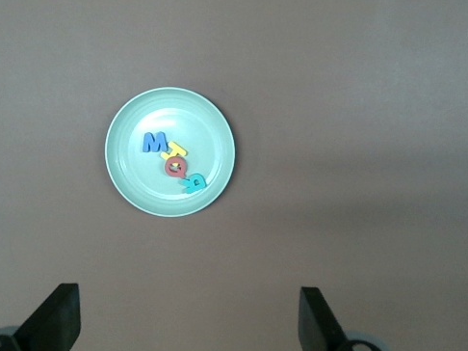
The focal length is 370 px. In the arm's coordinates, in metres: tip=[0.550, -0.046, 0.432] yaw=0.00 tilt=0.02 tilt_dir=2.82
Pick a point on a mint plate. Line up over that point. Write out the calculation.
Mint plate: at (134, 190)
Where the gripper would land: (211, 181)
Error right in the image ~ -0.123 m
Error up in the image ~ -0.013 m
Image right, in the arm's axes = (cos(yaw), sin(yaw)) = (cos(0.00), sin(0.00)) = (1.000, 0.000)
Image up, in the arm's axes = (-sin(yaw), cos(yaw)) = (0.000, 1.000)
Move = error right * image right + error up * image up = -0.123 * (1.000, 0.000) + (-0.013) * (0.000, 1.000) = (-0.123, -0.013) m
Target = tip + move = (0.550, -0.046) + (-0.123, -0.013) = (0.427, -0.059) m
Length of the move = sqrt((-0.123)**2 + (-0.013)**2) = 0.124 m
Lined up already (within 0.02 m)? 0.124 >= 0.02, so no
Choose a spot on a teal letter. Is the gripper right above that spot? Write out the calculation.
Teal letter: at (195, 181)
Where the gripper would land: (211, 181)
Error right in the image ~ -0.025 m
Error up in the image ~ -0.001 m
Image right, in the arm's axes = (cos(yaw), sin(yaw)) = (cos(0.00), sin(0.00)) = (1.000, 0.000)
Image up, in the arm's axes = (-sin(yaw), cos(yaw)) = (0.000, 1.000)
Move = error right * image right + error up * image up = -0.025 * (1.000, 0.000) + (-0.001) * (0.000, 1.000) = (-0.025, -0.001) m
Target = tip + move = (0.550, -0.046) + (-0.025, -0.001) = (0.525, -0.047) m
Length of the move = sqrt((-0.025)**2 + (-0.001)**2) = 0.025 m
Lined up (within 0.02 m)? 0.025 >= 0.02, so no
